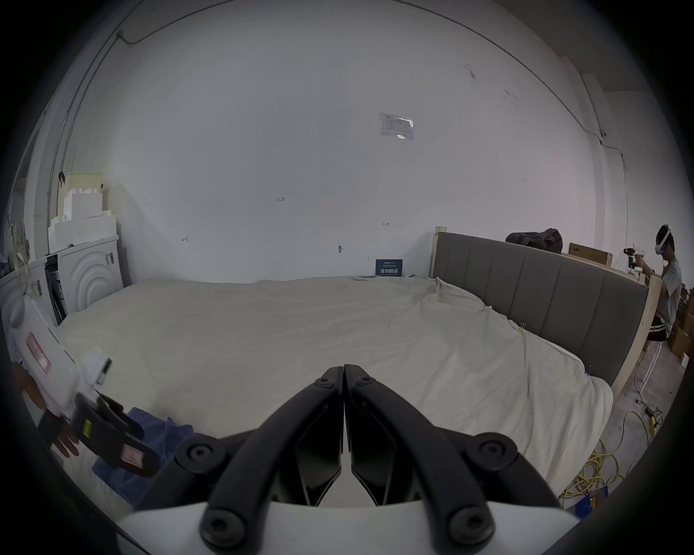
Relative to the camera, the spot at pixel x=376, y=131 sits at a depth of 1025 millimetres.
The spot at pixel x=363, y=136 lies at roughly 1024 millimetres from the camera.
The camera is separated from the spot at pixel x=461, y=125 by 1070 millimetres.
